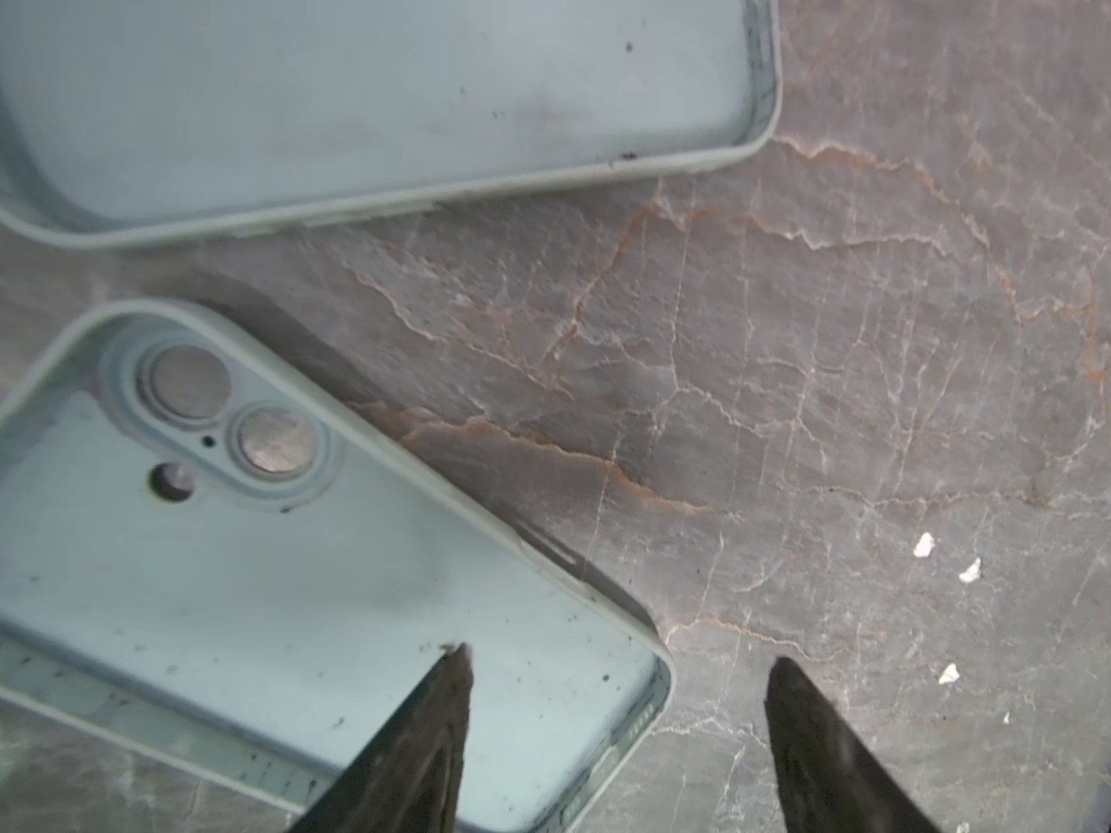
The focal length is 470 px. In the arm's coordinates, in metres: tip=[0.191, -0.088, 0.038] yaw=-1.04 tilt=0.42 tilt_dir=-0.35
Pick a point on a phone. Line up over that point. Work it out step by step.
Phone: pixel (212, 577)
Going straight down, the gripper lands at: (577, 595)
Gap right in the image ≈ -0.079 m
Gap up in the image ≈ 0.016 m
Image right, in the arm's axes = (cos(yaw), sin(yaw)) = (cos(-1.04), sin(-1.04)) = (0.506, -0.862)
Image up, in the arm's axes = (-sin(yaw), cos(yaw)) = (0.862, 0.506)
Move = gap right × image right + gap up × image up = -0.079 × (0.506, -0.862) + 0.016 × (0.862, 0.506) = (-0.026, 0.076) m
New position = tip + move = (0.191, -0.088) + (-0.026, 0.076) = (0.165, -0.012) m
Length of the move = √((-0.026)² + 0.076²) = 0.080 m
Lined up to begin with (within 0.02 m)? 0.080 ≥ 0.02, so no
